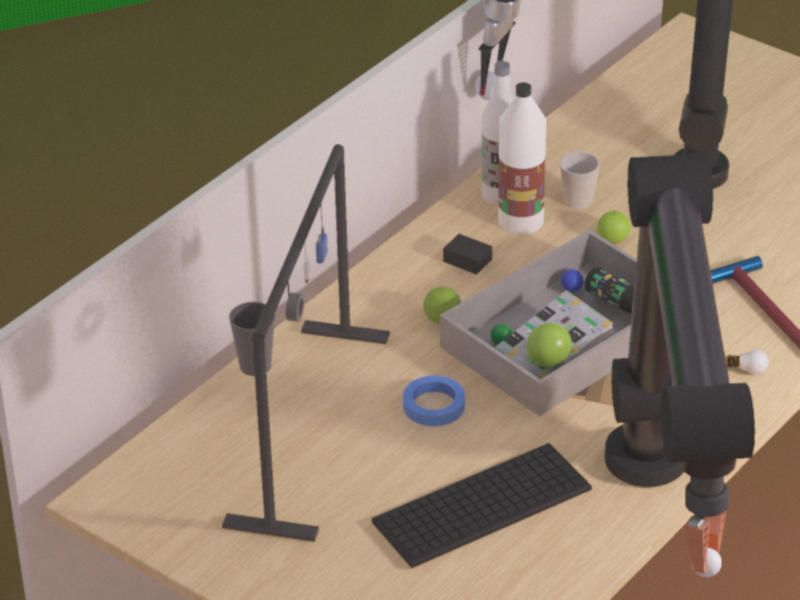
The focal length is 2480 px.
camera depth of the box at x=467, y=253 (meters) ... 4.69
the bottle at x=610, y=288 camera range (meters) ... 4.55
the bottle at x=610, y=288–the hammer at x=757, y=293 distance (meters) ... 0.28
